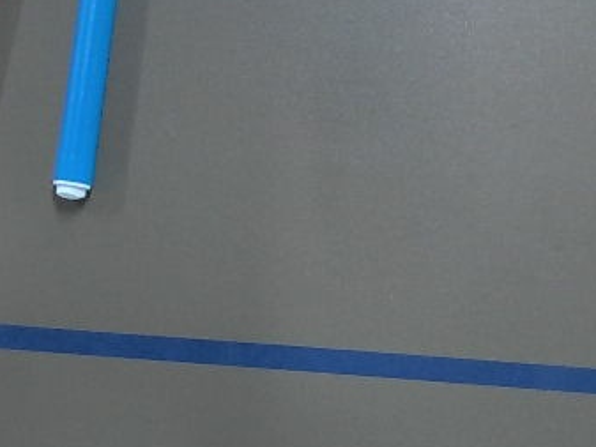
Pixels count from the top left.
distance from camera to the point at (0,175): 336 mm
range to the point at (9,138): 337 mm
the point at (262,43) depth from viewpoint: 338 mm
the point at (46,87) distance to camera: 338 mm
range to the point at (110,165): 335 mm
